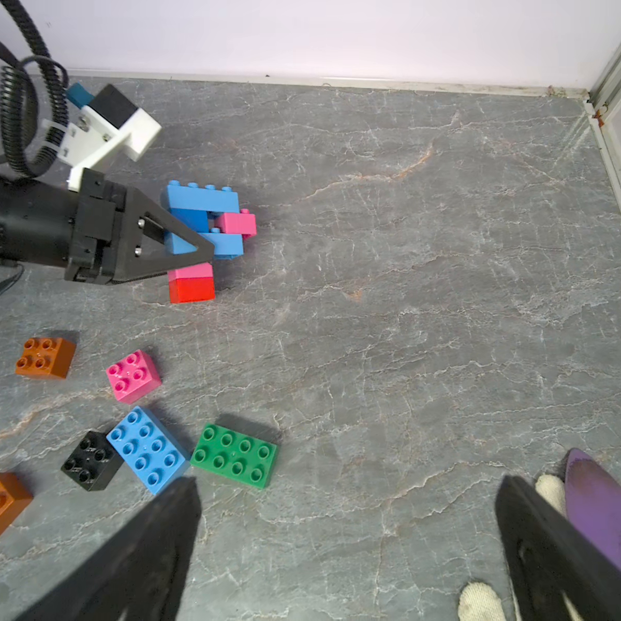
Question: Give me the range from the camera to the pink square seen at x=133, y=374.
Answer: 30.3 cm

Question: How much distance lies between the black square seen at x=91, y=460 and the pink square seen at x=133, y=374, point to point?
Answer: 6.7 cm

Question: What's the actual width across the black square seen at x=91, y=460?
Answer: 3.7 cm

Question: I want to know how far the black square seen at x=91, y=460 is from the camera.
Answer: 28.1 cm

